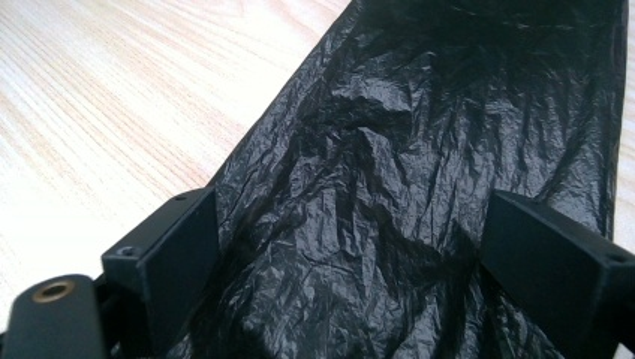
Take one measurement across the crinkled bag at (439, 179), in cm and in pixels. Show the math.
True size ≈ 13.8 cm
Endpoints: (213, 179), (613, 179)
Size in the image = 613 - 213 = 400 px
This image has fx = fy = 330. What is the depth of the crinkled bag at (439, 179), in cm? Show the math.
Depth = focal length * true size / size in the image = 330 * 13.8 / 400 = 11.4 cm
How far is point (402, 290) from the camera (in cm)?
9.8
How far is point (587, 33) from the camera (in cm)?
14.9
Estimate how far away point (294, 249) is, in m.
0.103
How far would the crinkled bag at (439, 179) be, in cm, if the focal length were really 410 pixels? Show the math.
Depth = focal length * true size / size in the image = 410 * 13.8 / 400 = 14.1 cm
